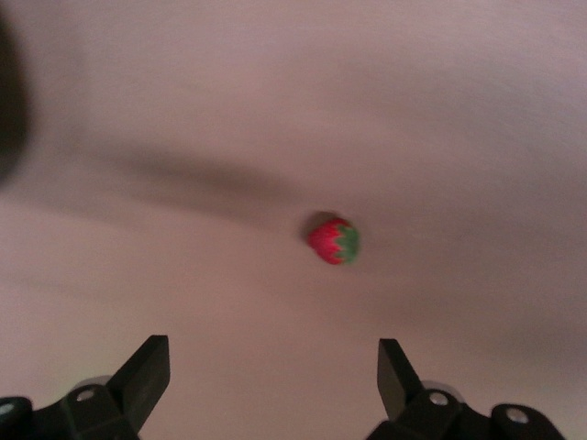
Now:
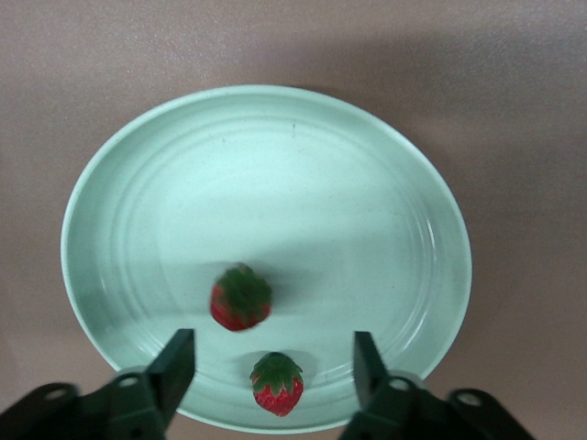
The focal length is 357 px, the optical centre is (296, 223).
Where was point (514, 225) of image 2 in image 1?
[60, 65]
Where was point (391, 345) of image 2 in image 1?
out of view
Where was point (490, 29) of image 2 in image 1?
out of view
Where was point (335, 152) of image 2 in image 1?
out of view
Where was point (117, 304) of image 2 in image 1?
out of view
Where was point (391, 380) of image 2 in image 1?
on the gripper
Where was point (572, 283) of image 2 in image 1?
[129, 144]
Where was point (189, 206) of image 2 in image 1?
out of view
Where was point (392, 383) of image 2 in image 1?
on the gripper
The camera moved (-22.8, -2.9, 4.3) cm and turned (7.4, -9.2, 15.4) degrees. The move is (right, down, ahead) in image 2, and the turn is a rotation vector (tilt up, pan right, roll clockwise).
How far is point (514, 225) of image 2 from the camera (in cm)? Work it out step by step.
In image 1: (60, 65)
Lens distortion: small
With the camera's turn undone = (60, 65) rotated by (-7.4, 9.2, -15.4) degrees = (118, 180)
Parallax in x = 118 - 514 = -396 px
Pixels from centre = 118 - 296 = -178 px
Depth = (focal length * move right - pixels from centre * move ahead) / parallax = (357 * (-22.8) - (-178) * 4.3) / (-396) = (-8139.6 - (-765.4)) / (-396) = -7374.2 / (-396) = 18.6 cm
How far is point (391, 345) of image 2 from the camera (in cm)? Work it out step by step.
In image 1: out of view, so can't triangulate
Estimated depth ≈ 20.5 cm
